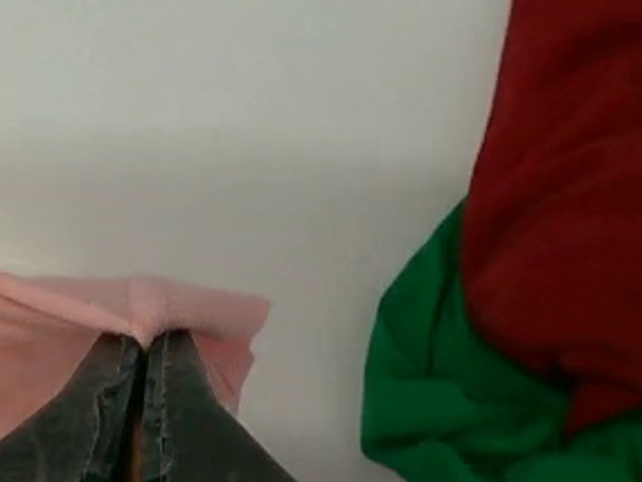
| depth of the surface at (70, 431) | 3.6 inches |
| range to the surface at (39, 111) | 15.6 inches |
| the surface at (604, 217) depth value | 13.1 inches |
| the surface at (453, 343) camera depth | 15.1 inches |
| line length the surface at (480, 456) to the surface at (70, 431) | 11.7 inches |
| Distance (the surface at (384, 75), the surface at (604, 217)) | 5.2 inches |
